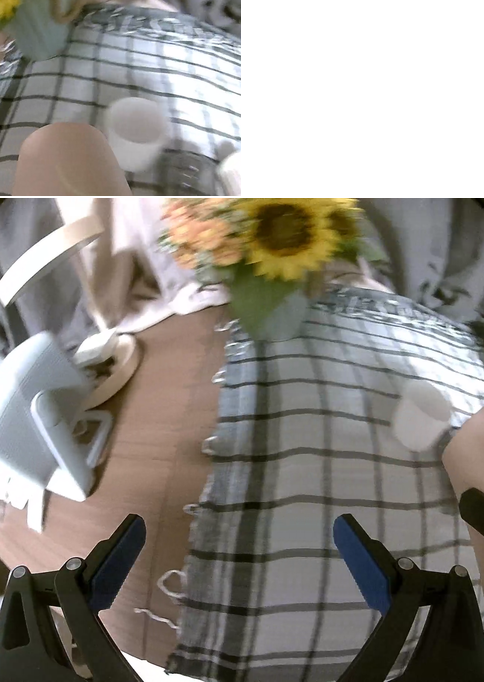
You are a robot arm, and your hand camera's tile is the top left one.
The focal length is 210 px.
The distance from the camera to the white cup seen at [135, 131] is 20.6 cm.
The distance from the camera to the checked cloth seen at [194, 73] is 37.4 cm.
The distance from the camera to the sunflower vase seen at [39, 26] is 30.1 cm.
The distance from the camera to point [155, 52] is 40.3 cm.
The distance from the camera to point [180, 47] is 42.5 cm.
